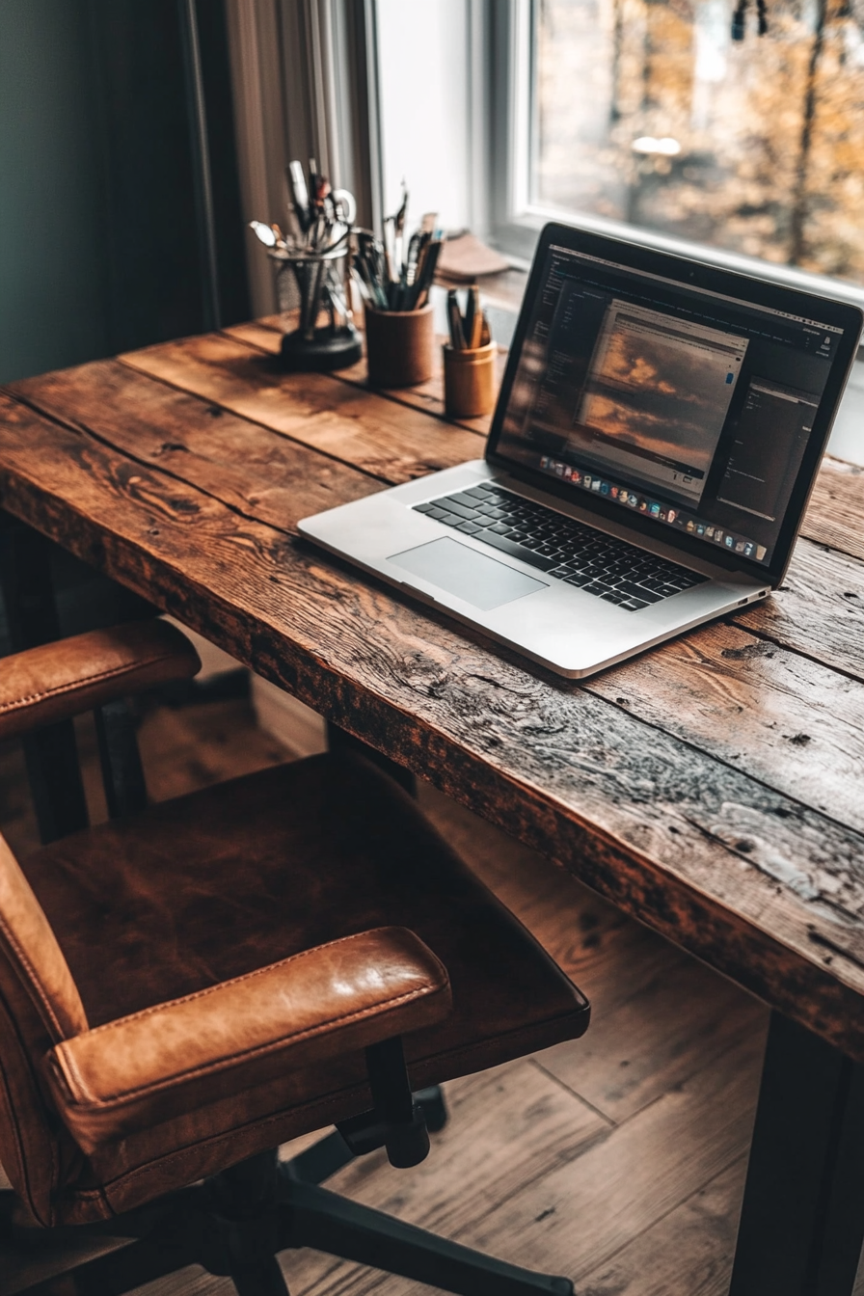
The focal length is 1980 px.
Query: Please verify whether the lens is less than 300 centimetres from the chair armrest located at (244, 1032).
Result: Yes.
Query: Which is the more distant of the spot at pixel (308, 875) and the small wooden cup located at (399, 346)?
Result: The small wooden cup located at (399, 346).
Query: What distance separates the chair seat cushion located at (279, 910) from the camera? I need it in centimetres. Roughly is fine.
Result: Around 171 centimetres.
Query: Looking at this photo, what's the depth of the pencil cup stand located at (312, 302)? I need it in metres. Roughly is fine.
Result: Around 2.17 metres.
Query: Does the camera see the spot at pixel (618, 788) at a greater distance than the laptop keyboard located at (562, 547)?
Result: No.
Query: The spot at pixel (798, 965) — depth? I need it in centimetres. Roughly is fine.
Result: Around 133 centimetres.
